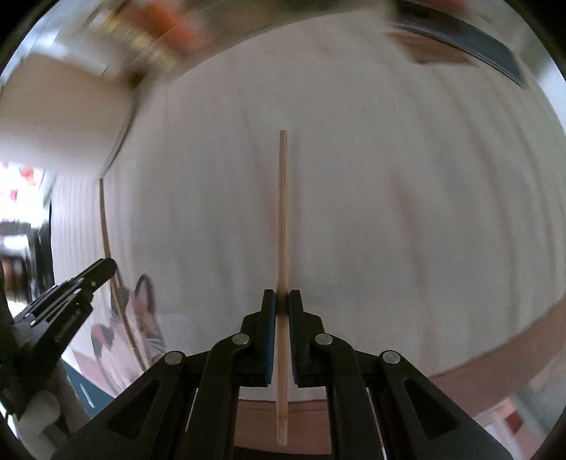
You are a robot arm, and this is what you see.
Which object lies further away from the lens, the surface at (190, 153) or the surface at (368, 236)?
the surface at (190, 153)

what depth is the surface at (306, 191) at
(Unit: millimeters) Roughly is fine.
180 mm

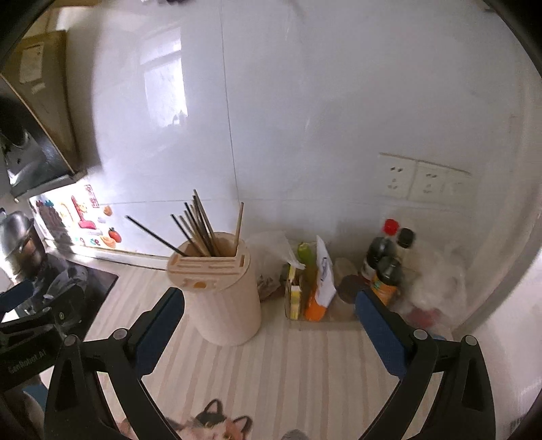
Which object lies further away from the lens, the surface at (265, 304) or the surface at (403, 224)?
the surface at (265, 304)

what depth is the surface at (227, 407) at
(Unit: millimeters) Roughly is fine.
279 mm

